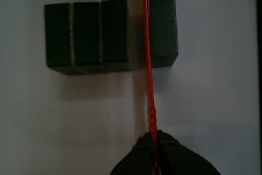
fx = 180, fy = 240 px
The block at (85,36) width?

1.5 centimeters

